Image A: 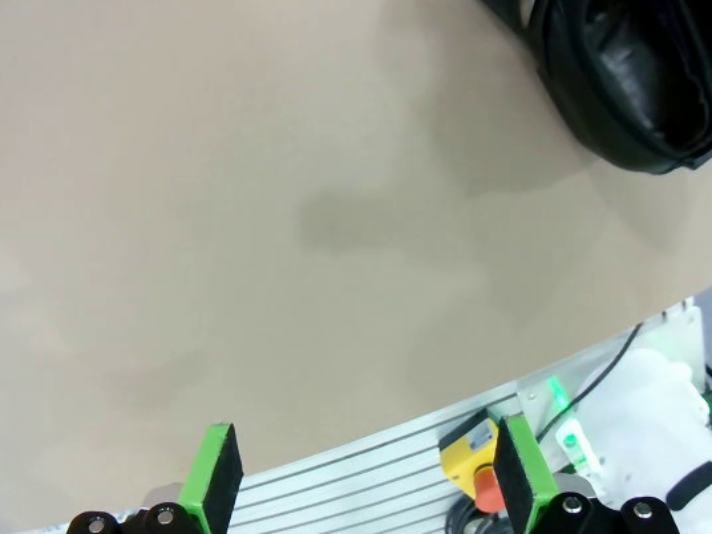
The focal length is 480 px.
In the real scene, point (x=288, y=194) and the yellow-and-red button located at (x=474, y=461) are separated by 35cm, point to point.
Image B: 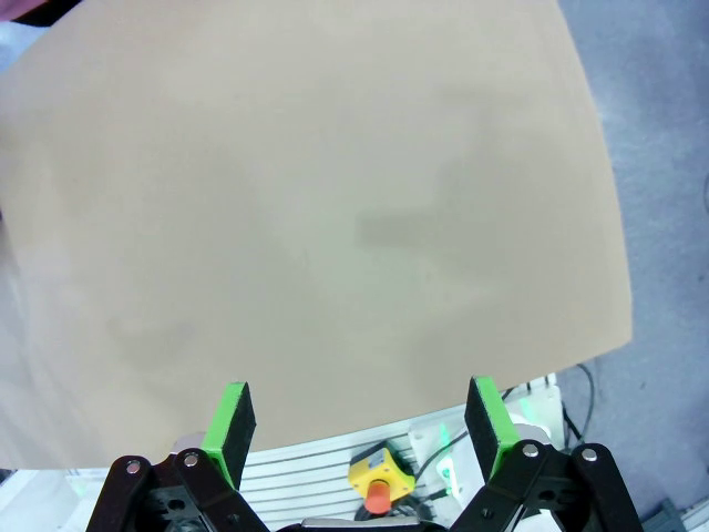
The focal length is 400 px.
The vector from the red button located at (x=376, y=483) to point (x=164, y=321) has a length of 38cm.
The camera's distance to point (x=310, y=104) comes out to 35cm.
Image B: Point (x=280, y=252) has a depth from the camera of 38cm.
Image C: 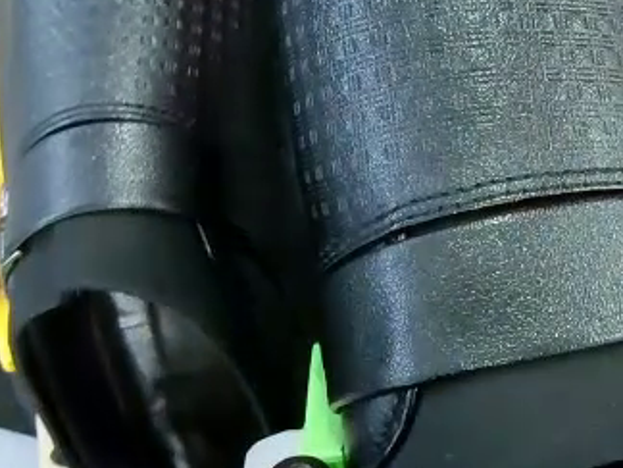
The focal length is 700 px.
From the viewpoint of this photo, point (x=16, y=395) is 85cm away.
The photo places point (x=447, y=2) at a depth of 9cm.
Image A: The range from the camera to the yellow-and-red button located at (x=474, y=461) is 47cm.
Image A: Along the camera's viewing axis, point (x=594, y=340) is 33cm out.
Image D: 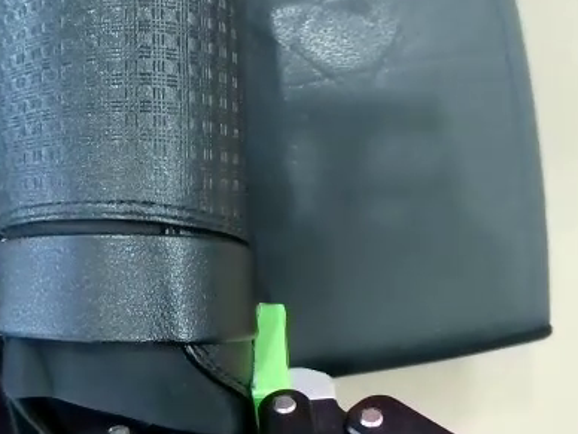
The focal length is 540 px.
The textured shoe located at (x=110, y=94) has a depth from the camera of 10cm.
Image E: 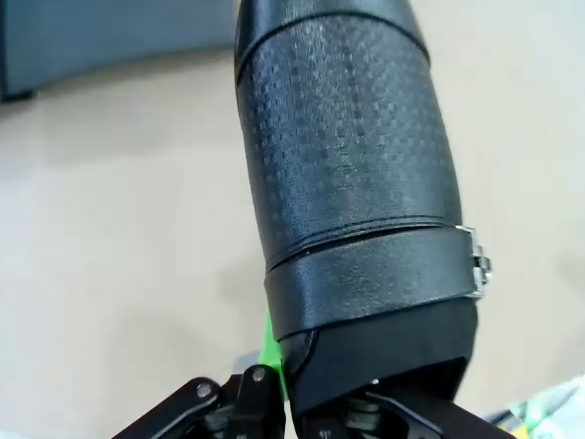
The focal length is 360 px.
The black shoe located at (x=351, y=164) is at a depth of 9cm.
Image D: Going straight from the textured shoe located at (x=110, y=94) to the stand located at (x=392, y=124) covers 16cm.
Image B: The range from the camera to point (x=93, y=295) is 41cm.
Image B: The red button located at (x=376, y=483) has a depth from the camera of 54cm.
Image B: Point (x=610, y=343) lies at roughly 39cm from the camera.
